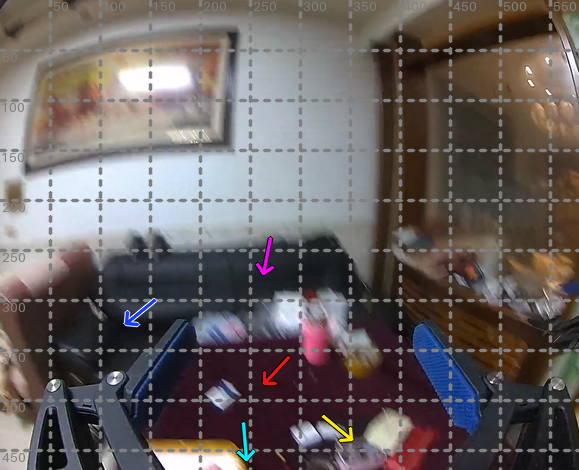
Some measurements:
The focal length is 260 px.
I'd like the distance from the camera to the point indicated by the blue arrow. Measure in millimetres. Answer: 1366 millimeters.
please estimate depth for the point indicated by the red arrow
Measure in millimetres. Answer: 642 millimeters.
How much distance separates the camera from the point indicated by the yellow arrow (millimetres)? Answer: 427 millimeters.
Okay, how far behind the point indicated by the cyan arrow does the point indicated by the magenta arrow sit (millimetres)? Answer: 1328 millimeters.
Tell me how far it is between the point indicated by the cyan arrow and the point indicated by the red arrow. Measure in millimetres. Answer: 264 millimeters.
